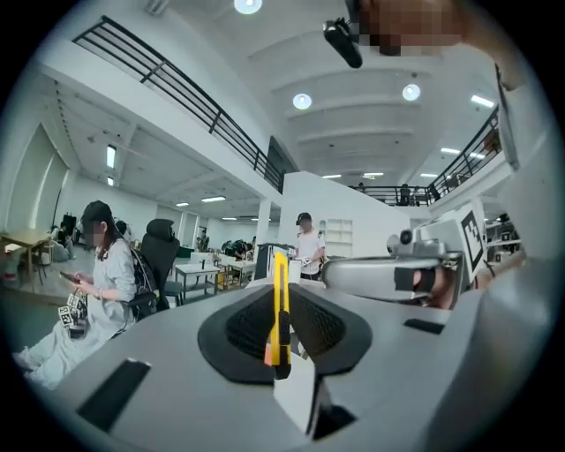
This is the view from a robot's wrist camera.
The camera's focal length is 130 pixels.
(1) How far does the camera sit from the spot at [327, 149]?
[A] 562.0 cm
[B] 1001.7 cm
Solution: [A] 562.0 cm
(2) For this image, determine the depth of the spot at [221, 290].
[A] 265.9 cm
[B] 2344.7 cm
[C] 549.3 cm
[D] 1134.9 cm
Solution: [A] 265.9 cm
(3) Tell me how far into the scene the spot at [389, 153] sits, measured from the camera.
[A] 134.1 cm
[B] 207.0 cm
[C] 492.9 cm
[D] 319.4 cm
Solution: [C] 492.9 cm
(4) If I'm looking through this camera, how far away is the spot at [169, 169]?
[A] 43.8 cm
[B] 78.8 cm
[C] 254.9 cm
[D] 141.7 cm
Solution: [C] 254.9 cm
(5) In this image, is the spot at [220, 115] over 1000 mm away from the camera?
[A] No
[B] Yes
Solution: [B] Yes
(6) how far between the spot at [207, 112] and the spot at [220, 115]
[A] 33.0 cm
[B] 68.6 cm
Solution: [A] 33.0 cm
